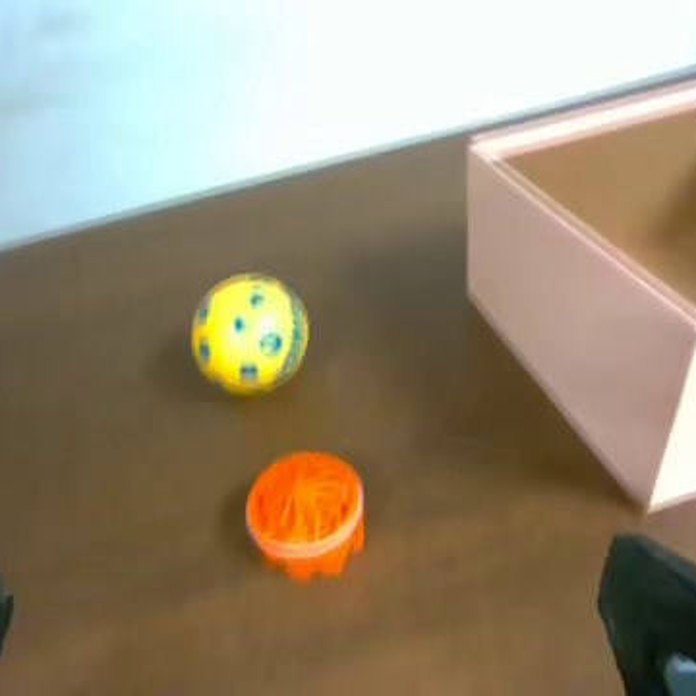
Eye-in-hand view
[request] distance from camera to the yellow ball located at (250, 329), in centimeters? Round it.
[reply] 33 cm.
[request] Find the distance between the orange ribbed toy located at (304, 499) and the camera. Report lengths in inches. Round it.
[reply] 11 in.
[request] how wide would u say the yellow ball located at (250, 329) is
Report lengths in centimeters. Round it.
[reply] 6 cm.
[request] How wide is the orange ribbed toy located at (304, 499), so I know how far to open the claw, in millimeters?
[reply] 51 mm.
